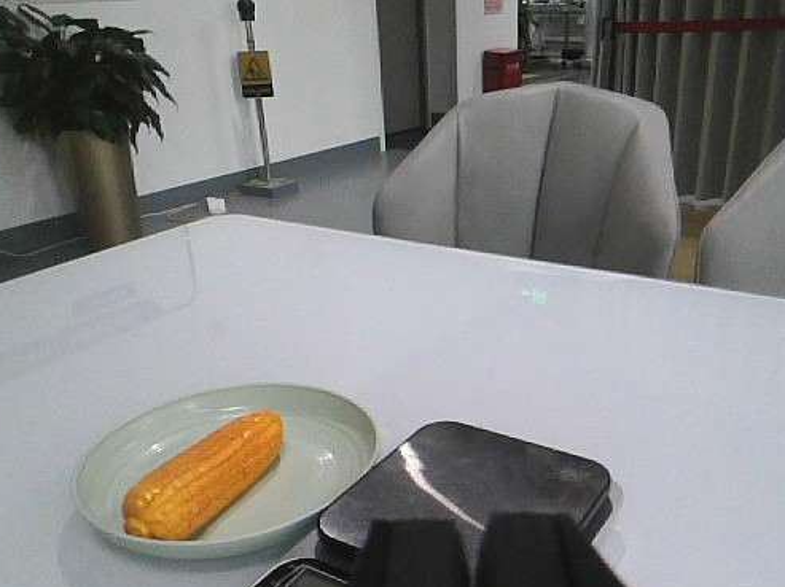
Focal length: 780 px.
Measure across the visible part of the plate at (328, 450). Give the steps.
Physical size ~ 19.0 cm
Edges: (77, 501), (376, 443)
Size in pixels = sqrt((376 - 77)**2 + (501 - 443)**2) = 305 px
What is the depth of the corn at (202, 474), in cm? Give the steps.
Physical size ~ 4.3 cm
Edges: (185, 452), (228, 505)
Size in pixels = sqrt((228 - 185)**2 + (505 - 452)**2) = 68 px
Distance = focal length * physical size / size in pixels = 780 * 4.3 / 68 = 49.3 cm
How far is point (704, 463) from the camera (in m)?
0.553
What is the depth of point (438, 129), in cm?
125.9
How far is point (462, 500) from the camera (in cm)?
45.6
